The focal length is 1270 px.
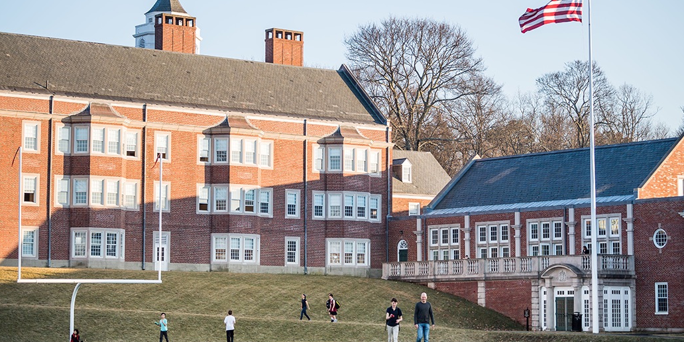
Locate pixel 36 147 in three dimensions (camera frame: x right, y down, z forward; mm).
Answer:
(-16272, -1254, 67962)

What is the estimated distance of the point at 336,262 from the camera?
75505 mm

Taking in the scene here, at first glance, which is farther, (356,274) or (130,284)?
(356,274)

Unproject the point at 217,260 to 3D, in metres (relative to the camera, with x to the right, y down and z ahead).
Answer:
(-7.02, 5.01, 71.58)

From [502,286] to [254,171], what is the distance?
16.1 m

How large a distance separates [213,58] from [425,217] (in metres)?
16.4

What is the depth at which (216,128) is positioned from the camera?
7232 cm

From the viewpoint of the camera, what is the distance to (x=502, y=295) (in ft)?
217

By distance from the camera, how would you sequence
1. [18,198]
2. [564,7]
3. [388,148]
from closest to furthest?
[564,7]
[18,198]
[388,148]

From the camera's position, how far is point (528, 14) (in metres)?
54.2

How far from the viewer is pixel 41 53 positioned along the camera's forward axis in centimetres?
7165

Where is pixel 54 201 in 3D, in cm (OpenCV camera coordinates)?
(-1537, 165, 6821)

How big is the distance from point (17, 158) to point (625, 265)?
31.9 meters

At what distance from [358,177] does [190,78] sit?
38.1 ft

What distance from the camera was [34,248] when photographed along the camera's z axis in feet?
221

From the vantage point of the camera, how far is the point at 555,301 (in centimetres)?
6296

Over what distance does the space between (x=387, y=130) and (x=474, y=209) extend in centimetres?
907

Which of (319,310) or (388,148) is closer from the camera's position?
(319,310)

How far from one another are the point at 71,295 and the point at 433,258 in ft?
78.3

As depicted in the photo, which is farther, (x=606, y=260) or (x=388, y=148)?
(x=388, y=148)

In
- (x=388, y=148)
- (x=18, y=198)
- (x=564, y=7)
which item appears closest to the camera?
(x=564, y=7)

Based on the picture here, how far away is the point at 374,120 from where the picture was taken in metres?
79.2

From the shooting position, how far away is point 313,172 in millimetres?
75753
